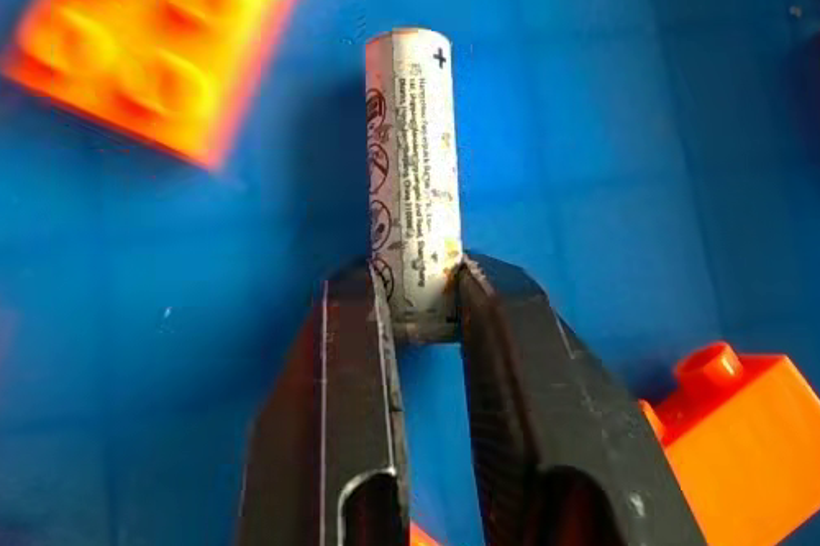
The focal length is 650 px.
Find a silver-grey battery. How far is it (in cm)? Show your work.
Position in the image: (412, 204)
Edge pixels: (409, 28), (420, 341)
Apparent size = sqrt((420 - 409)^2 + (341 - 28)^2) = 313 px
Actual size: about 4.6 cm
Depth = focal length * actual size / apparent size = 650 * 4.6 / 313 = 9.6 cm
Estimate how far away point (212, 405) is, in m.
0.10
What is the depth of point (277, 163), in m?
0.11
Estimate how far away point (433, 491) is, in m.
0.10
